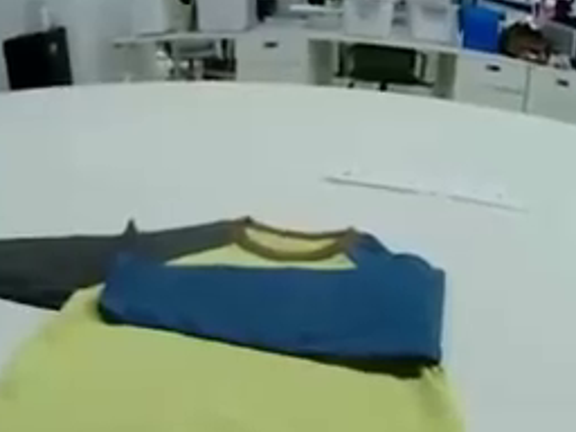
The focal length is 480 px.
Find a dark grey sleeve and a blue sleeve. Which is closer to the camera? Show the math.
Dark grey sleeve: pixel (14, 264), depth ~ 50.6 cm
Blue sleeve: pixel (284, 309), depth ~ 41.5 cm
Comparison: 41.5 < 50.6
Answer: blue sleeve
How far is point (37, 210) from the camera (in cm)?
62.3
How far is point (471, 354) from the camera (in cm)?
36.5
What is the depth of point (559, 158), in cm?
76.0
